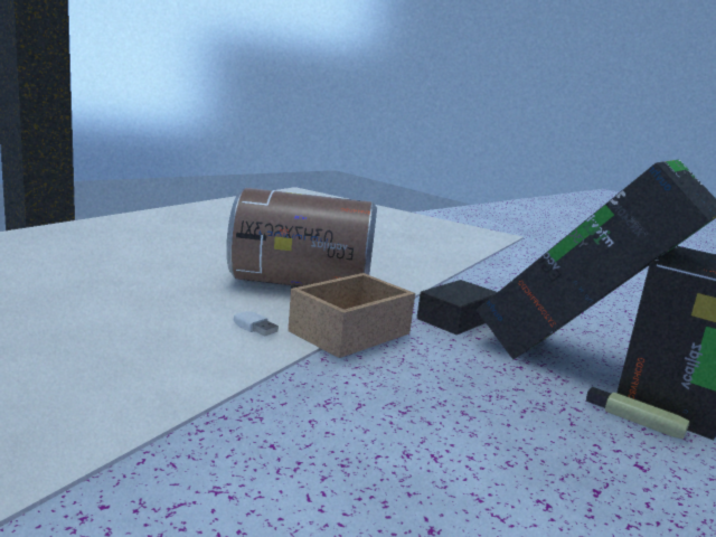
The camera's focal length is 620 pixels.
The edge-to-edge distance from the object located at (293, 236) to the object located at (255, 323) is 6 cm.
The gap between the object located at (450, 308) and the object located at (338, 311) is 3 cm.
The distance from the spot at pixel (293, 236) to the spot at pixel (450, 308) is 13 cm.
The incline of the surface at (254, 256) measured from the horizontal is 78 degrees.
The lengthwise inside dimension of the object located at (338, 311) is 6 cm.
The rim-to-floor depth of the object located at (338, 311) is 3 cm.
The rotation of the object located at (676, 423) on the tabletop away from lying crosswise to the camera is 37 degrees.
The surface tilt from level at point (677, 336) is 90 degrees.
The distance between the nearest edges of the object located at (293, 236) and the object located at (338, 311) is 1 cm.
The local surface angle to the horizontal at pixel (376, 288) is 89 degrees.
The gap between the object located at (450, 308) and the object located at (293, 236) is 4 cm.
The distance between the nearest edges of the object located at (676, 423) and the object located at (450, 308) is 10 cm.
